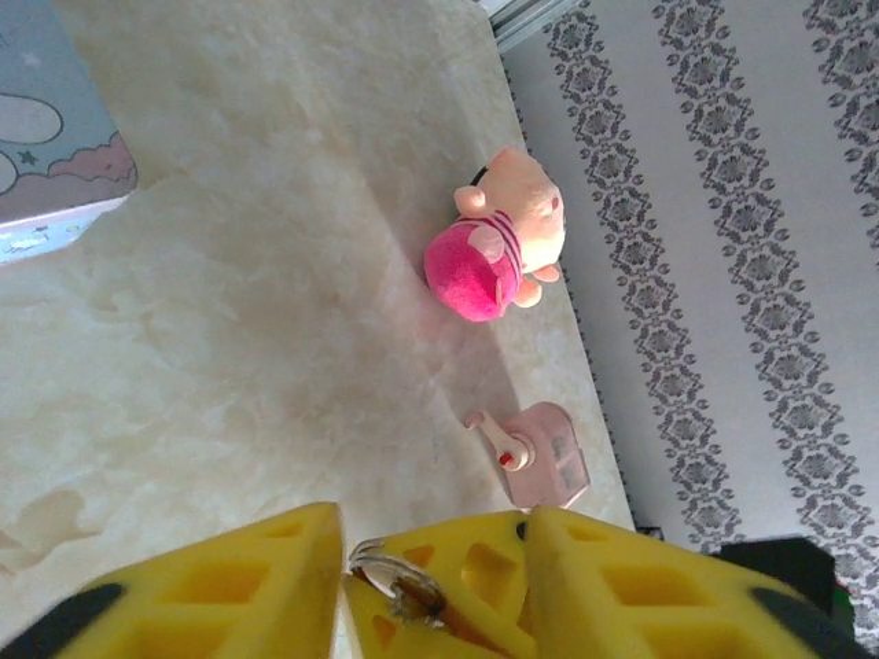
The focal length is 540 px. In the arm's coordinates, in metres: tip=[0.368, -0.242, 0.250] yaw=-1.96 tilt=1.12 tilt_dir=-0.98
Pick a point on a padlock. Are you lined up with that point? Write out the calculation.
Padlock: at (405, 588)
Spot straight below the gripper: (30, 540)
Offset right in the image ≈ 0.012 m
Offset up in the image ≈ -0.010 m
Image right, in the arm's axes = (cos(yaw), sin(yaw)) = (cos(-1.96), sin(-1.96)) = (-0.379, -0.925)
Image up, in the arm's axes = (-sin(yaw), cos(yaw)) = (0.925, -0.379)
Move = offset right · image right + offset up · image up = 0.012 · (-0.379, -0.925) + (-0.010) · (0.925, -0.379) = (-0.014, -0.007) m
Goal = tip + move = (0.368, -0.242) + (-0.014, -0.007) = (0.354, -0.249) m
Distance to move = √((-0.014)² + (-0.007)²) = 0.016 m
Lined up (within 0.02 m)? 0.016 < 0.02, so yes
